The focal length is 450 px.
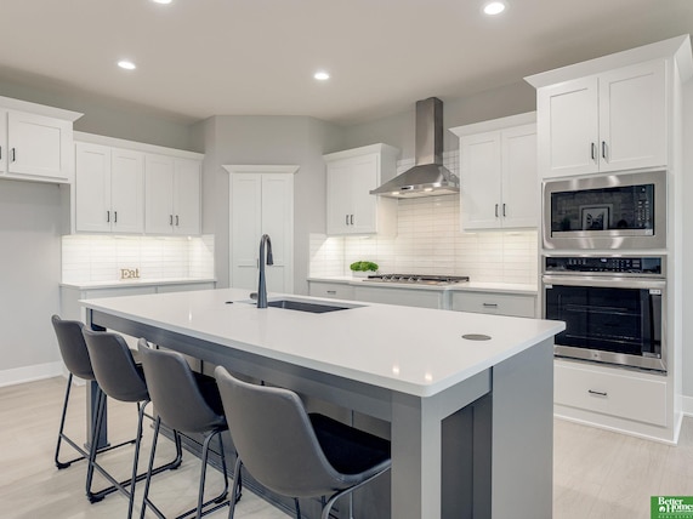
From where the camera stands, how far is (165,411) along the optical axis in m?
1.70

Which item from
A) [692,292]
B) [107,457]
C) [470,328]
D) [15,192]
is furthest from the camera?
[15,192]

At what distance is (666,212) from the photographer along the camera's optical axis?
2.79 m

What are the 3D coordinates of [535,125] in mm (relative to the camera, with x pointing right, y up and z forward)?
(1567, 1109, 3716)

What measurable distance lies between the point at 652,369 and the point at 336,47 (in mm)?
3164

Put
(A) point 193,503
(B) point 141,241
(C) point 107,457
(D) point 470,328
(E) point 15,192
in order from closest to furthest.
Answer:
(D) point 470,328 < (A) point 193,503 < (C) point 107,457 < (E) point 15,192 < (B) point 141,241

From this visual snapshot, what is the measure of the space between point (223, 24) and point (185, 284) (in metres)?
2.76

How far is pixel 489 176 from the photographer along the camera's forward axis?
13.1 ft

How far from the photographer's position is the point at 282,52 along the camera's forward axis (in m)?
3.59

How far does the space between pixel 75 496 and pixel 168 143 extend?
4090 mm

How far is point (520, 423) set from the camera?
1.63 meters

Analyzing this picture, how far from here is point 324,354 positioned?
1385 mm

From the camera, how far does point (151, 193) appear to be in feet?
16.1

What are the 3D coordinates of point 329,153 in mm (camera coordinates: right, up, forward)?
(-202, 1268, 5384)

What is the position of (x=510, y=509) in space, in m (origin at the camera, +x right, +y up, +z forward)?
(0.57, -0.88, 1.58)

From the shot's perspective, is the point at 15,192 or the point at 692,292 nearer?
the point at 692,292

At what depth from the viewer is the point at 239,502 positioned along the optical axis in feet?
7.16

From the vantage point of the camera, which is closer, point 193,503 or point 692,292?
point 193,503

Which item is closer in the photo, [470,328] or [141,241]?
[470,328]

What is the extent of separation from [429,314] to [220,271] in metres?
3.45

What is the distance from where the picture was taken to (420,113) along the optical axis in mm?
4647

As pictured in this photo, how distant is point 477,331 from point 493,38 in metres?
2.52

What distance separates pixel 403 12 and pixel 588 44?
1.49 metres
